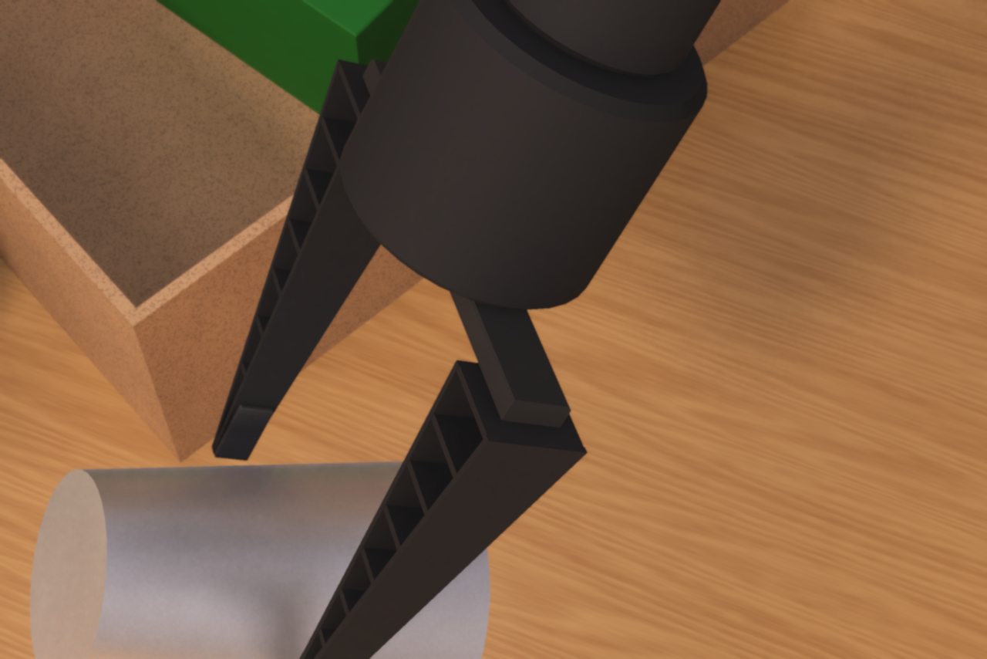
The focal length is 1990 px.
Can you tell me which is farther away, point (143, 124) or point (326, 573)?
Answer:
Point (143, 124).
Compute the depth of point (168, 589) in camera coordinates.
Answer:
46.6 cm.
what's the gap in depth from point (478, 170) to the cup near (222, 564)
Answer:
7.8 cm.
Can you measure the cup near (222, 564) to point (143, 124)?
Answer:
44.6 cm.
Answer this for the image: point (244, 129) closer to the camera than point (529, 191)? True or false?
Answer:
False.
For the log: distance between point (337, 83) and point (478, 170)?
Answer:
9.4 cm.
